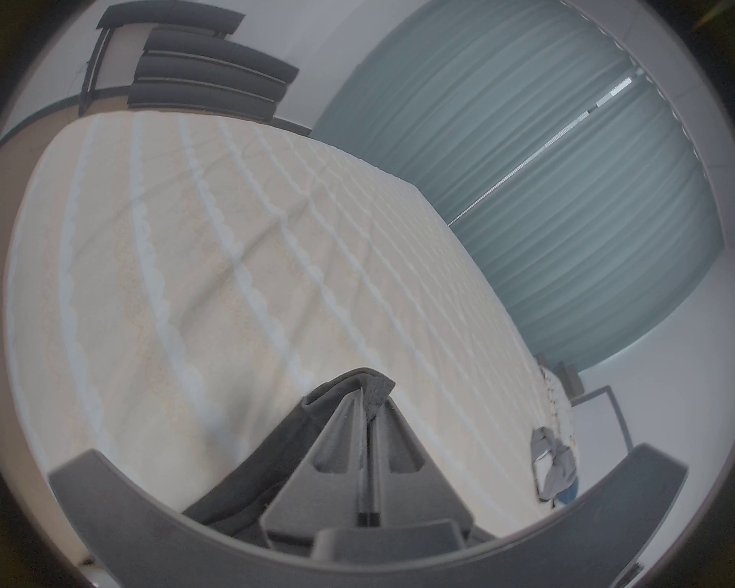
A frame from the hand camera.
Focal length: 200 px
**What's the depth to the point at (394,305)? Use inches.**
11.5 in, roughly.

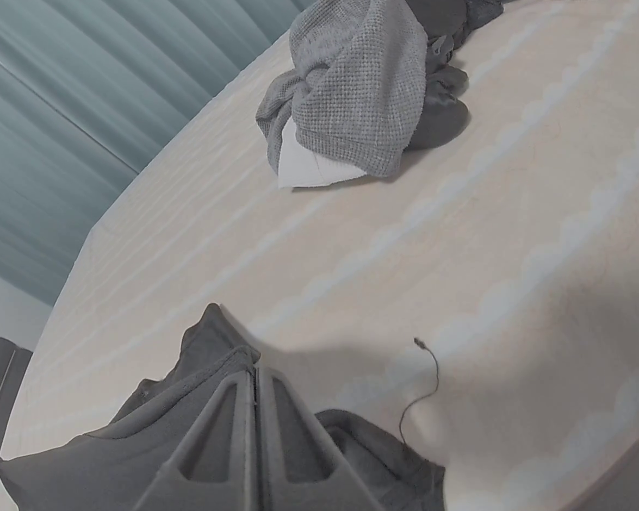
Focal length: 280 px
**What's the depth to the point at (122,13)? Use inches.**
27.8 in, roughly.

